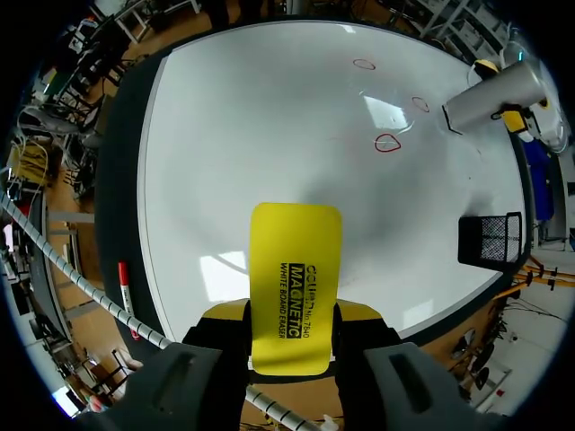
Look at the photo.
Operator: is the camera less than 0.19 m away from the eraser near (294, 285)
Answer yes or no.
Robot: Yes.
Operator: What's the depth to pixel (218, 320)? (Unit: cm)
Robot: Around 7.3 cm.
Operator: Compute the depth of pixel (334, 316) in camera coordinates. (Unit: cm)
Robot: Around 8.9 cm.
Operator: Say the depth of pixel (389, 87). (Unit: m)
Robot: Around 0.213 m.
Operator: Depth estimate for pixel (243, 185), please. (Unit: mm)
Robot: Around 206 mm.
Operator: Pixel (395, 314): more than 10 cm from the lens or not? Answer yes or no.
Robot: Yes.
